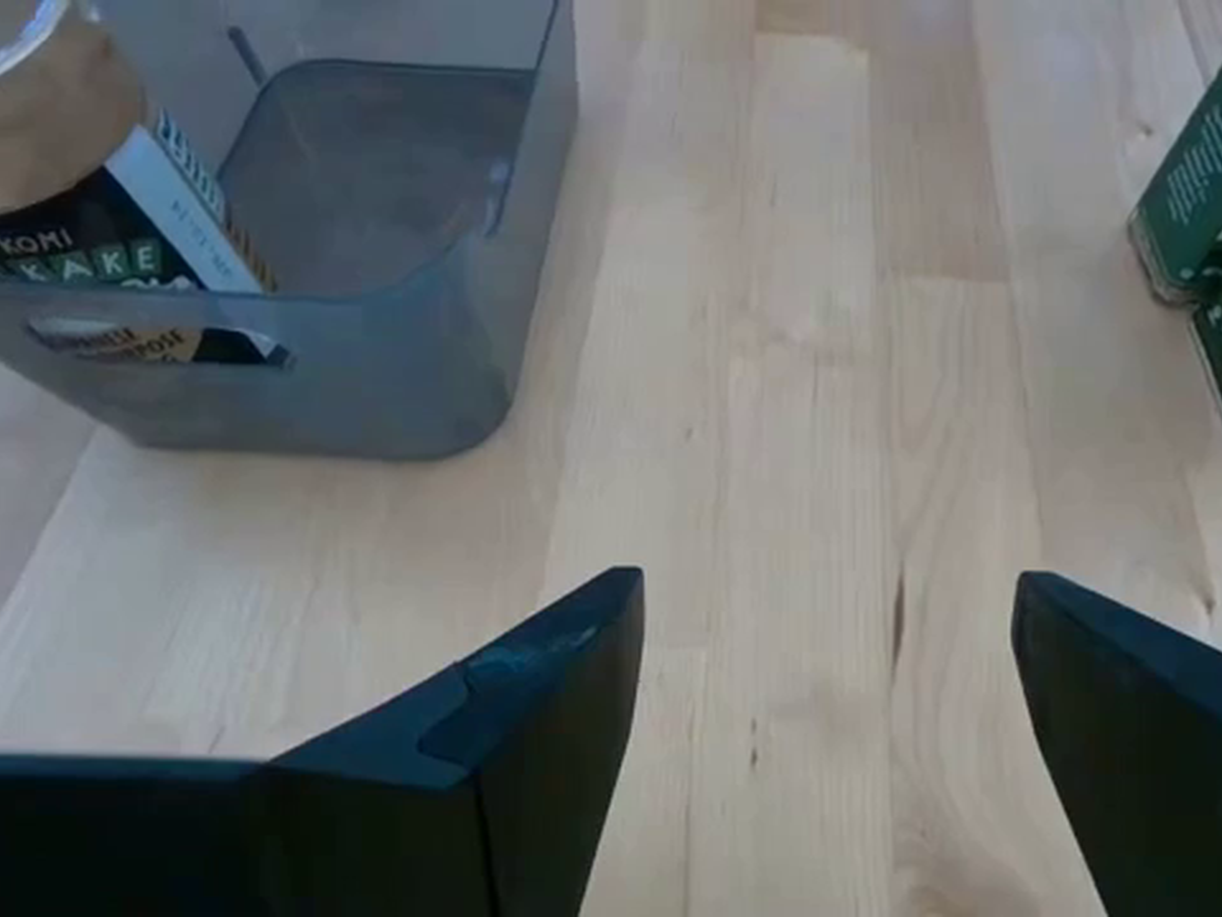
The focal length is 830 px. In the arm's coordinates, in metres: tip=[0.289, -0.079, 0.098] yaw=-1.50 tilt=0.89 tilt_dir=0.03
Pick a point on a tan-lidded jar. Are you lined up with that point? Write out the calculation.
Tan-lidded jar: at (29, 128)
Spot straight below the gripper: (751, 777)
Error right in the image ≈ -0.147 m
Error up in the image ≈ 0.097 m
Image right, in the arm's axes = (cos(yaw), sin(yaw)) = (cos(-1.50), sin(-1.50)) = (0.071, -0.997)
Image up, in the arm's axes = (-sin(yaw), cos(yaw)) = (0.997, 0.071)
Move = error right × image right + error up × image up = -0.147 × (0.071, -0.997) + 0.097 × (0.997, 0.071) = (0.086, 0.153) m
Target = tip + move = (0.289, -0.079) + (0.086, 0.153) = (0.375, 0.074) m
Length of the move = √(0.086² + 0.153²) = 0.176 m
Lined up (within 0.02 m)? 0.176 ≥ 0.02, so no
